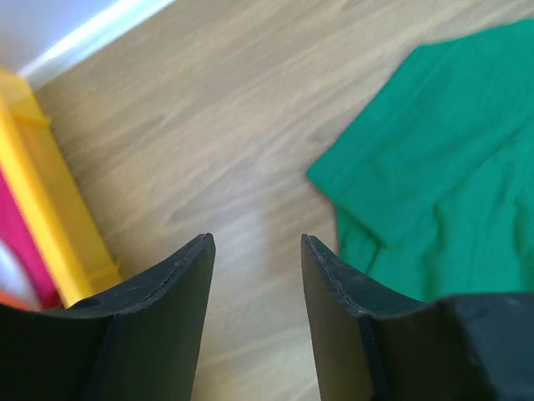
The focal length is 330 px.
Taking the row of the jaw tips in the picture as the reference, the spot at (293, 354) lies below it.
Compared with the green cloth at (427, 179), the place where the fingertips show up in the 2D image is lower.
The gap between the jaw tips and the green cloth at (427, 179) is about 0.129 m.
